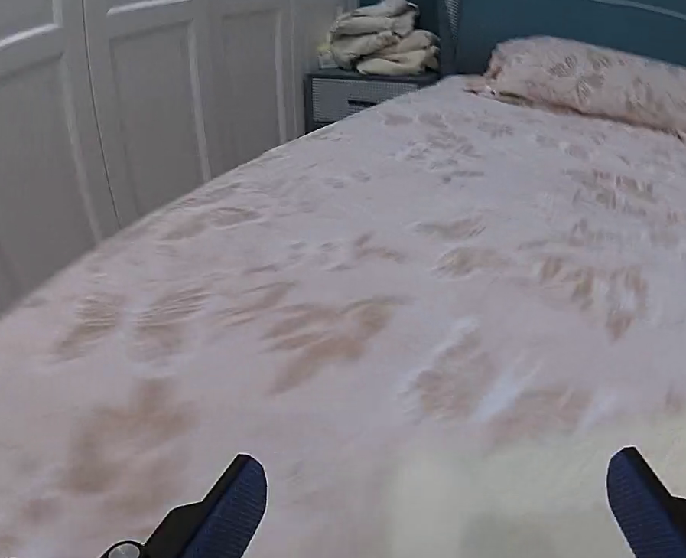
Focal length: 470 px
For this image, determine the depth of the surface at (336, 62). Round it. 159 centimeters
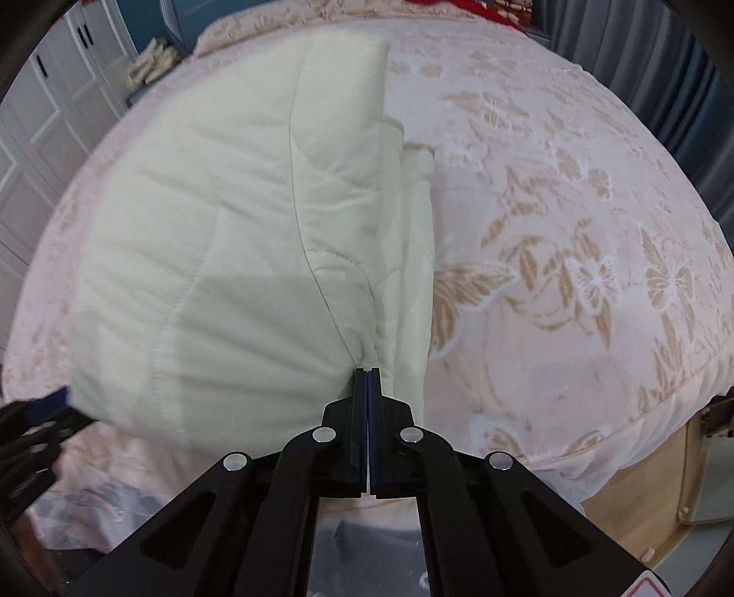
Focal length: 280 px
For this image, determine the depth of the surface at (469, 260). Round it. 21 centimeters
